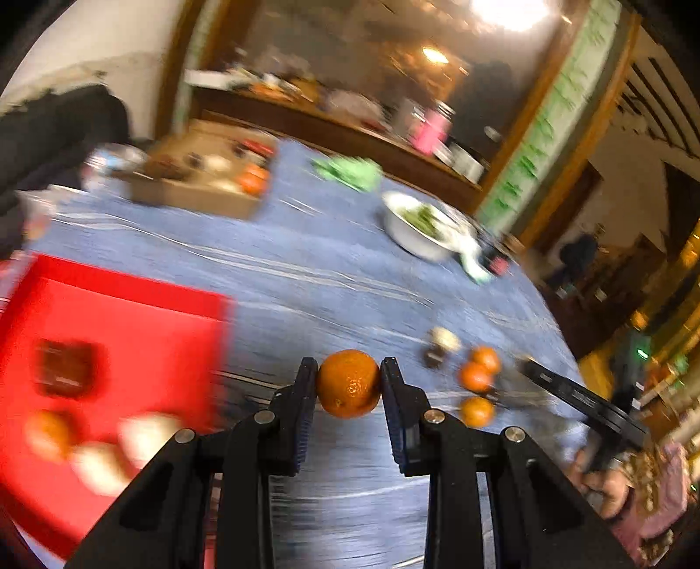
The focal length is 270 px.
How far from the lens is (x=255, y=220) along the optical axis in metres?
0.337

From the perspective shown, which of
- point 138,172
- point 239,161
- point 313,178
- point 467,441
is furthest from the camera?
point 313,178

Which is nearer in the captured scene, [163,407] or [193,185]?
[163,407]

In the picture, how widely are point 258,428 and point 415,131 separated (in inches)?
35.76

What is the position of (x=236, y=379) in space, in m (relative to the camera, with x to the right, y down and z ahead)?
(-0.089, 0.066, 0.191)

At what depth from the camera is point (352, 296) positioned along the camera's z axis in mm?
306

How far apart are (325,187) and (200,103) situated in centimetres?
85.5

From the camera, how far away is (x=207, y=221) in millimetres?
299

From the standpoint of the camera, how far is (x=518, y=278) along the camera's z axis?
54.5cm

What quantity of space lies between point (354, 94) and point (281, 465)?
1140 mm

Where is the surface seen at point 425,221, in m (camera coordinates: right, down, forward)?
(0.129, -0.124, 0.431)

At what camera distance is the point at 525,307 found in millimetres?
469

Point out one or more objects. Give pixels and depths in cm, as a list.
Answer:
- red tray (131, 315): 17.7 cm

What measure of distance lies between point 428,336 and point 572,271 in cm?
306.6

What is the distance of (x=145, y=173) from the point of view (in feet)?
0.798

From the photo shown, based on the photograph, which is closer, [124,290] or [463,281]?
[124,290]

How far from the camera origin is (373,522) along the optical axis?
0.469 ft

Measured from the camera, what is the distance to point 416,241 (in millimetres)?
400
